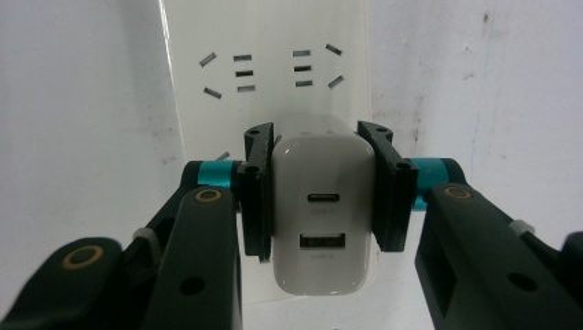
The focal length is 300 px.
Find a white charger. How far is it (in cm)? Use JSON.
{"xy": [322, 157], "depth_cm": 8.7}
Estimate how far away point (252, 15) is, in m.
0.12
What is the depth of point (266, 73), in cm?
12.8
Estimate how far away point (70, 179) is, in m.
0.15
